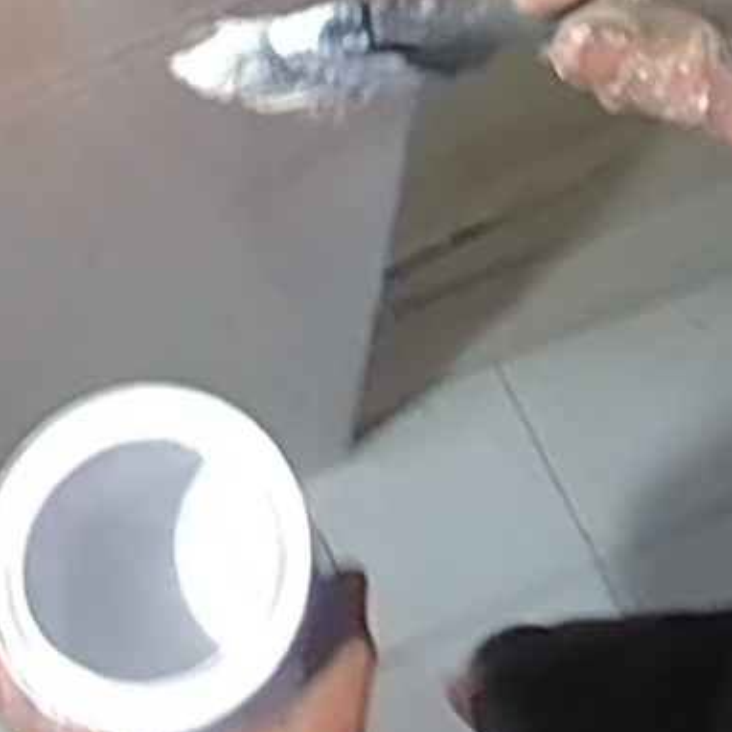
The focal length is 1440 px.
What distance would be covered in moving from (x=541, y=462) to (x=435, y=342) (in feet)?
0.55

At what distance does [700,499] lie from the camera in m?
1.53

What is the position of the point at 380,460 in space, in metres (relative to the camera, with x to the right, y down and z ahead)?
(0.014, 0.098, 1.506)

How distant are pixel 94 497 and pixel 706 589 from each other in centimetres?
107.8

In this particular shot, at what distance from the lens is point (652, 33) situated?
32.3 cm

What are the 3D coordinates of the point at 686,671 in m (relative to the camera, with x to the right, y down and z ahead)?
(0.187, 0.178, 0.875)

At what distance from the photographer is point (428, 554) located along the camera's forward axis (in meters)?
1.49

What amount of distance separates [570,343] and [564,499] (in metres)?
0.16

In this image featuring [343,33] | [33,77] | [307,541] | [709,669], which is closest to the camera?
[343,33]

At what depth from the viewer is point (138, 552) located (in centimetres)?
55.0

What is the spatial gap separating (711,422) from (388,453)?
0.34 metres

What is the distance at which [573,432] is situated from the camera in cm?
153.6

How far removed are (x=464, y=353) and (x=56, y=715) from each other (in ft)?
3.63

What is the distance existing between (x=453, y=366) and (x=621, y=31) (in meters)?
1.21

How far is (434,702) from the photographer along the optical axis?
144.3 cm

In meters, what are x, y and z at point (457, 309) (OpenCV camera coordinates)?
(0.095, -0.060, 1.520)

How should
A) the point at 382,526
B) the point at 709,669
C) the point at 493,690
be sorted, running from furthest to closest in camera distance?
the point at 382,526, the point at 493,690, the point at 709,669

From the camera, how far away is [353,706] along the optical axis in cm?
47.4

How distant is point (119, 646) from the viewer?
543mm

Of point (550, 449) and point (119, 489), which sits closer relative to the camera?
point (119, 489)

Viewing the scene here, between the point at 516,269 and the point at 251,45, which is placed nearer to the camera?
the point at 251,45

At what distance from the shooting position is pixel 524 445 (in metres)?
1.53

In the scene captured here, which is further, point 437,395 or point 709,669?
point 437,395
